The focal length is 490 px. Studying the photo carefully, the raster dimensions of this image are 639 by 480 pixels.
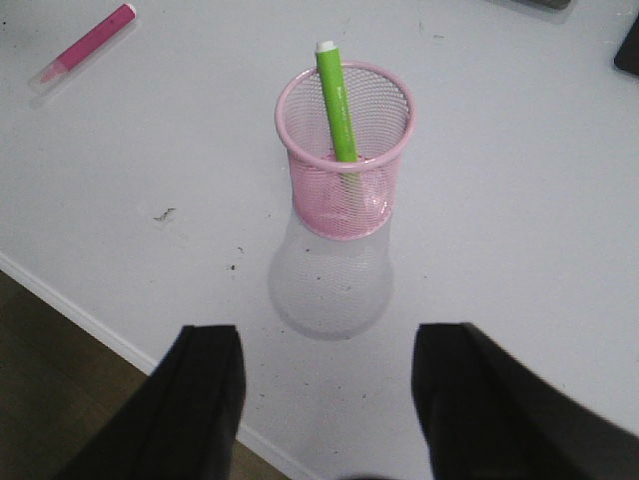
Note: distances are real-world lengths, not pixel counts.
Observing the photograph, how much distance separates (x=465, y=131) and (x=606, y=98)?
133 millimetres

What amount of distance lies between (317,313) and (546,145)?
0.799 ft

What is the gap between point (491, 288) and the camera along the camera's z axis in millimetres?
357

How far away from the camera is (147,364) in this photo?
0.340m

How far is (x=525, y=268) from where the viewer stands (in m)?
0.364

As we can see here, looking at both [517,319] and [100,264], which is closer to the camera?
[517,319]

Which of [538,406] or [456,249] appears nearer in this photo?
[538,406]

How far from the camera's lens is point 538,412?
0.260ft

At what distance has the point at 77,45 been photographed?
18.74 inches

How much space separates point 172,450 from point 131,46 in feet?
1.628

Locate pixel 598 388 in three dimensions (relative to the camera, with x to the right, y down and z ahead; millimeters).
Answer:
(183, 104, 322)

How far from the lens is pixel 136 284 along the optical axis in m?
0.368

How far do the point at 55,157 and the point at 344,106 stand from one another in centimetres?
26.4

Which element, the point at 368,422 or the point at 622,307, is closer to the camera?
the point at 368,422

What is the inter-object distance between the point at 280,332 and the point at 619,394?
22.5 cm

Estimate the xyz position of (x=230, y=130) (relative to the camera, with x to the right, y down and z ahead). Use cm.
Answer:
(-7.7, -8.7, 43.8)

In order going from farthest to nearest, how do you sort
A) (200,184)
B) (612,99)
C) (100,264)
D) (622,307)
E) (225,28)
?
(225,28), (612,99), (200,184), (100,264), (622,307)

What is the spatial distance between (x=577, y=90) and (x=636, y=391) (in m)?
0.264

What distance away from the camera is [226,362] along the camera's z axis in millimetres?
99

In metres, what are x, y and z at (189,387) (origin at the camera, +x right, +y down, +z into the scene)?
(-0.023, 0.029, 0.091)

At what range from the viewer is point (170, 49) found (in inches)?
19.31

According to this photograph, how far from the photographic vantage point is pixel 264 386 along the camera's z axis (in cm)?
32.9

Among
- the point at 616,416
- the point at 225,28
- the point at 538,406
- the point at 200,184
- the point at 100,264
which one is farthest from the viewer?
the point at 225,28
